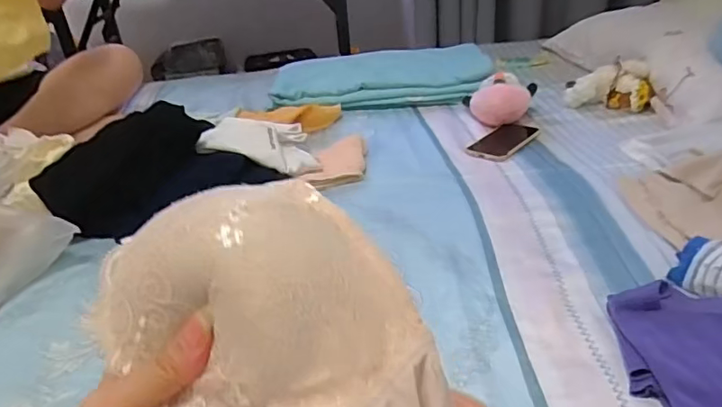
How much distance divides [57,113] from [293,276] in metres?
1.125

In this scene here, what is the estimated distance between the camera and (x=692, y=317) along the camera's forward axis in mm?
539

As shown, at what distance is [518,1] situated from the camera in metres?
1.560

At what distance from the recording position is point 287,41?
8.105 ft

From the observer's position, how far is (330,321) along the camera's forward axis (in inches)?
8.97

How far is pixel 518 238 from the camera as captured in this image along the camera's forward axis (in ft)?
2.396

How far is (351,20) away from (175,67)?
776mm

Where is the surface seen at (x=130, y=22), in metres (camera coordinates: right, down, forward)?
(-0.944, -0.740, 2.271)

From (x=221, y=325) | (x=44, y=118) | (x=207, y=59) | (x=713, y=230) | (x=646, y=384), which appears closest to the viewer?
(x=221, y=325)

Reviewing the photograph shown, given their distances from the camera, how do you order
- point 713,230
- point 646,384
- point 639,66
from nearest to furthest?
point 646,384
point 713,230
point 639,66

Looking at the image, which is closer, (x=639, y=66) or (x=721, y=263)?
(x=721, y=263)

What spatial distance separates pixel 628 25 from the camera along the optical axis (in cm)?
122.0

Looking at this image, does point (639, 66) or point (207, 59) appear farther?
point (207, 59)

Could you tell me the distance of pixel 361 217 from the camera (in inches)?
30.87

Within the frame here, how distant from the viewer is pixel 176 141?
2.957 feet

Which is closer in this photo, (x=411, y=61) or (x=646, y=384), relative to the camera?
(x=646, y=384)

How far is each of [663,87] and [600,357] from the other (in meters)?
0.678

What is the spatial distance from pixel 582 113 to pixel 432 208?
0.445 meters

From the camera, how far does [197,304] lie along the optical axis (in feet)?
0.779

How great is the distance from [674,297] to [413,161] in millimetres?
482

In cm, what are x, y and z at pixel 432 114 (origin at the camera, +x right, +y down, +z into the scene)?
(14.7, -18.2, 112.0)

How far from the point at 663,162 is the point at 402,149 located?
426mm

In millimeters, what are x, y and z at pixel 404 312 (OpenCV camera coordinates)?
(21, 53, 265)
